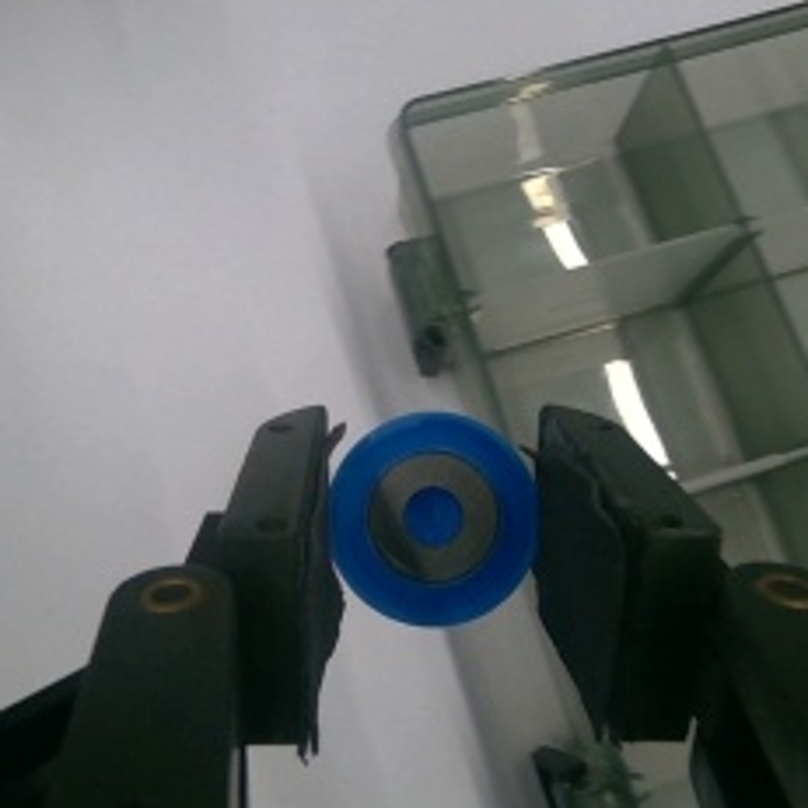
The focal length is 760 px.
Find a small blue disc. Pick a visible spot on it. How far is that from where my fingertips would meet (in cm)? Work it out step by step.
Where the fingertips would meet: pixel (426, 463), depth ≈ 11.2 cm
Small blue disc: pixel (431, 484), depth ≈ 9.0 cm
Forward = object depth - fingertip depth = 9.0 - 11.2 = -2.2 cm
Right of the fingertips ≈ -0.1 cm
Down from the fingertips ≈ 0.1 cm
Straight-line distance = √(forward² + right² + down²) = √((-2.2)² + (-0.1)² + 0.1²) = 2.2 cm
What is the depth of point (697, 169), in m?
0.173
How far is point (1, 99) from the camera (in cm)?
21.7
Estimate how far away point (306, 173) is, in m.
0.211
